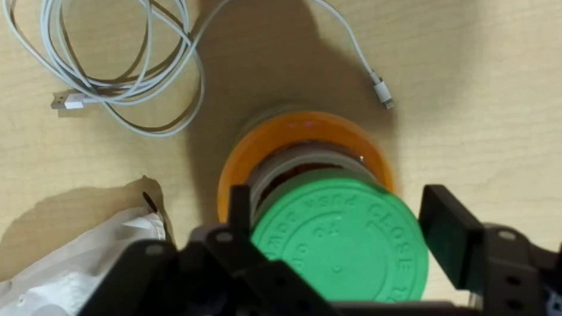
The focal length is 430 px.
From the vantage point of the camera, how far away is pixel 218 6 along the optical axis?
1.070ft

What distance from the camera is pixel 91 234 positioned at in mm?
335

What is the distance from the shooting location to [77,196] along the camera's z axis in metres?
0.35

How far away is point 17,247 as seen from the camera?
35.6cm

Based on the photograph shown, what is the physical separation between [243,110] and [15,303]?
8.39 inches

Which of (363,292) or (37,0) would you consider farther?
(37,0)

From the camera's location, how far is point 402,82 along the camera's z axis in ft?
1.16

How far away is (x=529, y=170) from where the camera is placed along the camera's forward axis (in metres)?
0.37

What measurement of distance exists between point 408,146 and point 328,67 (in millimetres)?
93

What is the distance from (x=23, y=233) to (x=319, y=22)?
30.0 cm

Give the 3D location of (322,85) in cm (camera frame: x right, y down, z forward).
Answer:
(3.2, -5.7, 34.9)

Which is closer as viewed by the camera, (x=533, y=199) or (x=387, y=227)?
(x=387, y=227)

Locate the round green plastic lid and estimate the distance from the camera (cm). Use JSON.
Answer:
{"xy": [341, 239], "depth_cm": 16.3}

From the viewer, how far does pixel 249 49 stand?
0.34 metres

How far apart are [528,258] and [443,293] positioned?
297 millimetres

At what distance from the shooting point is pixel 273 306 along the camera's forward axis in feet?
0.28

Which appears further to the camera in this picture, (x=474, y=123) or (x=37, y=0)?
(x=474, y=123)

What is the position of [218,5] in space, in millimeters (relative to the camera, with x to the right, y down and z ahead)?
(-47, -115, 326)
